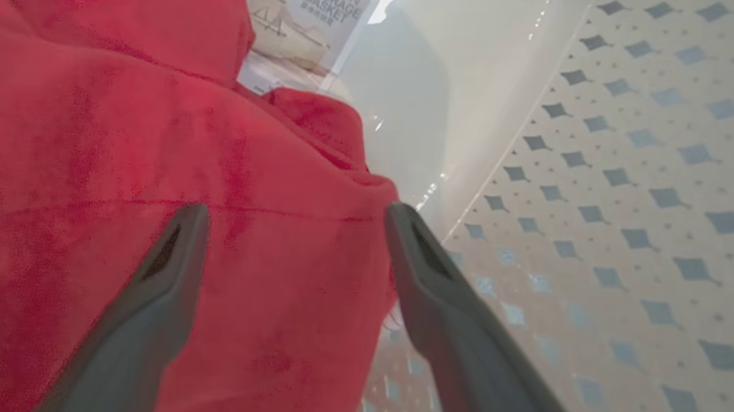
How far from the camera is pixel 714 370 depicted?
0.090m

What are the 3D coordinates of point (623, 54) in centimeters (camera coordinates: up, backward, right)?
(4.1, -13.0, 6.9)

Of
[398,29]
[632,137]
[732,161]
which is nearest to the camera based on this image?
[732,161]

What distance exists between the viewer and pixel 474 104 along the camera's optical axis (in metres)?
0.174

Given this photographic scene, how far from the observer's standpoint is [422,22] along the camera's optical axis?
0.169 m

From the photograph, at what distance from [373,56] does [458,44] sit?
0.031m

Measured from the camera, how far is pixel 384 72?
0.571 feet

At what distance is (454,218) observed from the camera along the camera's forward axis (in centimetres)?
17.2

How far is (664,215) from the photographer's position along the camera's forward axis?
0.108 meters

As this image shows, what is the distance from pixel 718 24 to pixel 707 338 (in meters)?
0.069

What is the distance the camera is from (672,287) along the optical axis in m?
0.101

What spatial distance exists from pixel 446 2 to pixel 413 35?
0.051ft

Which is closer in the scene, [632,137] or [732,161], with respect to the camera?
[732,161]

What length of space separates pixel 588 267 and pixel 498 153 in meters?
0.056

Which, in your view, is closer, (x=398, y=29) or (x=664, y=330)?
(x=664, y=330)

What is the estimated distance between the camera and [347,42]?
168mm

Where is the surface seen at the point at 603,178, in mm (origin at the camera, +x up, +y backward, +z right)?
(7, -125, 60)
